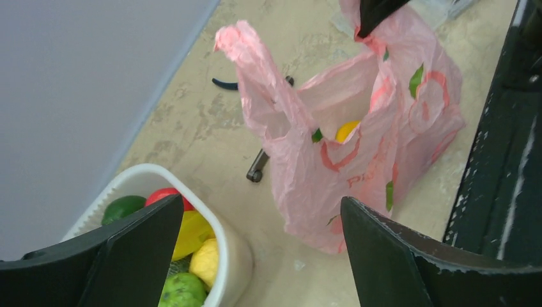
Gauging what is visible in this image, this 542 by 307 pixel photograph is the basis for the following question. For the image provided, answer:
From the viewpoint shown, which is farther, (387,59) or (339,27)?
(339,27)

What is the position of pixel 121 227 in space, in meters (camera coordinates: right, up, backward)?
(-0.053, -0.025, -0.094)

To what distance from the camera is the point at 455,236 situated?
1.269ft

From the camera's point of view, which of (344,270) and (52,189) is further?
(52,189)

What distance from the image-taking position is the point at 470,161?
16.44 inches

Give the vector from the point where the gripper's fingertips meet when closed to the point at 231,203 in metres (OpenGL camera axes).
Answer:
(-0.077, -0.069, -0.387)

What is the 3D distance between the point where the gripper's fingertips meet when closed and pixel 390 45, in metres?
0.282

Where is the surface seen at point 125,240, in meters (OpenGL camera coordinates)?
(-0.050, -0.028, -0.090)

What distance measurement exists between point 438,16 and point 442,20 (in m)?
0.013

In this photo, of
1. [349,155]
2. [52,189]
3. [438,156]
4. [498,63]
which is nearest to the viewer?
[349,155]

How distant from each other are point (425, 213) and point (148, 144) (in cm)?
61.9

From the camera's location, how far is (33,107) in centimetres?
53.8

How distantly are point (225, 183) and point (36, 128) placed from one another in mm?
401

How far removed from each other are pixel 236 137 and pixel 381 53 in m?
0.346

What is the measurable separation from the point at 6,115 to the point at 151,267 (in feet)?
2.013

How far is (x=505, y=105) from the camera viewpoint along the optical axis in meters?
0.427

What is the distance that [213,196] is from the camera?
557mm

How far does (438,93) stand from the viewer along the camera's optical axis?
0.322 m

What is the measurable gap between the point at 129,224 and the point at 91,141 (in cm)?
67.6

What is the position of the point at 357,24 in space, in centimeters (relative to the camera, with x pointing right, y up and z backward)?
(10.0, 15.9, -33.0)

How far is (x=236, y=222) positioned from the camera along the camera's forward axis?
517 millimetres

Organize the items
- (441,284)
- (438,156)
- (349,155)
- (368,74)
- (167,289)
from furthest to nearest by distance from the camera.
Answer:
(438,156) > (368,74) > (167,289) > (349,155) > (441,284)

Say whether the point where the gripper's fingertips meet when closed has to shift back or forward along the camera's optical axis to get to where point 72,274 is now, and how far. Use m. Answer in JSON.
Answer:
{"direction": "back", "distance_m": 0.082}

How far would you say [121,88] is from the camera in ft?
2.205

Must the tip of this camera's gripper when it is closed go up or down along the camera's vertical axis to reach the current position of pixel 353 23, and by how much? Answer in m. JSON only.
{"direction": "up", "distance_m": 0.185}

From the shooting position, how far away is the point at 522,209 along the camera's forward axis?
14.49 inches

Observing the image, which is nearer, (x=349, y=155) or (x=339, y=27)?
(x=349, y=155)
